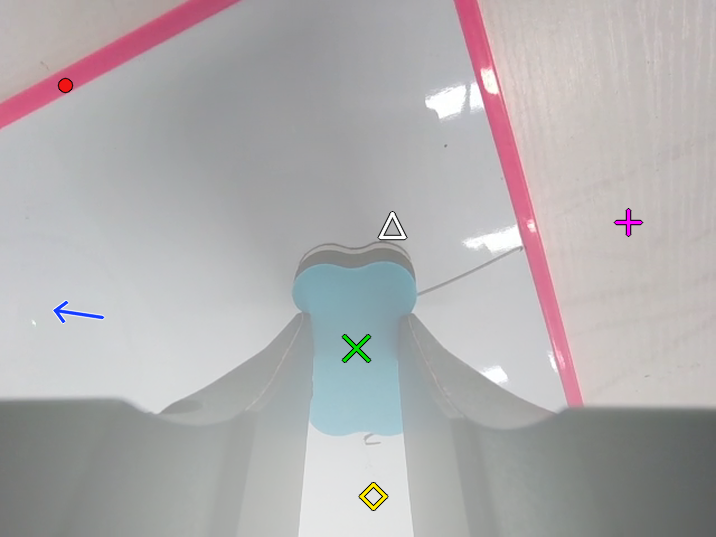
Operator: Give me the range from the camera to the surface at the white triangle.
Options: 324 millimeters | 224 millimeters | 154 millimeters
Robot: 154 millimeters
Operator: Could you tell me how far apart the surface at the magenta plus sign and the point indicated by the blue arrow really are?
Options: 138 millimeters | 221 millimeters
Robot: 221 millimeters
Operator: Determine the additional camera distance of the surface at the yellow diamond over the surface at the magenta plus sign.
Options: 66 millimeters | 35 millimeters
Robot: 66 millimeters
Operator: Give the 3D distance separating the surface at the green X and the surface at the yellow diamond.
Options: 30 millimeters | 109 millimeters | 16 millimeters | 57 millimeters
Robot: 109 millimeters
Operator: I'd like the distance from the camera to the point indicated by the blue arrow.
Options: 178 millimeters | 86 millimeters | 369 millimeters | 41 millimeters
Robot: 178 millimeters
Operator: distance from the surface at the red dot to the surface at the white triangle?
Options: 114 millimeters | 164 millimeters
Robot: 114 millimeters
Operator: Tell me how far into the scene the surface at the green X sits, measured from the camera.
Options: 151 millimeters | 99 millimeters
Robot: 151 millimeters
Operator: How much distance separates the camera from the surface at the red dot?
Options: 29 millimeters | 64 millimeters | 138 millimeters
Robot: 138 millimeters
